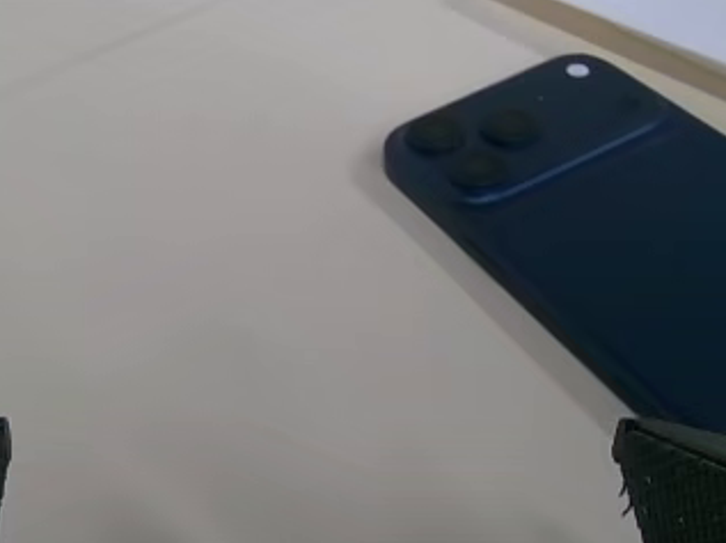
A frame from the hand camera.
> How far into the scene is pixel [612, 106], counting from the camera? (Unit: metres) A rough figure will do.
approximately 0.26 metres
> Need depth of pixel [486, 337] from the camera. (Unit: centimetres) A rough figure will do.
approximately 21 centimetres
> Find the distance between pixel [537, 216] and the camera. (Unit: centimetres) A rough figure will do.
approximately 23 centimetres
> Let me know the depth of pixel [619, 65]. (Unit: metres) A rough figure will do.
approximately 0.28 metres
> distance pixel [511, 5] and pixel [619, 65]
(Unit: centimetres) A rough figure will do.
approximately 5 centimetres
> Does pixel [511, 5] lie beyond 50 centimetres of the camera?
nope
